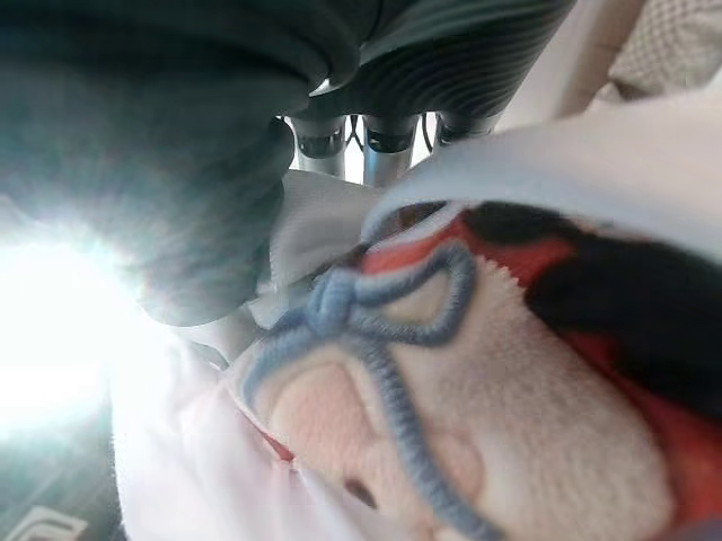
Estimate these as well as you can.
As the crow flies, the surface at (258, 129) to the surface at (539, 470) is 3 in.
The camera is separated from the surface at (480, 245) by 3 in.
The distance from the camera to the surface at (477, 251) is 3 in.
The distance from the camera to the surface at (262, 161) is 3 in.
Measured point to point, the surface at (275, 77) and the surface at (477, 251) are 2 in apart.
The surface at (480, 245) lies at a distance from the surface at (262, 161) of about 2 in.
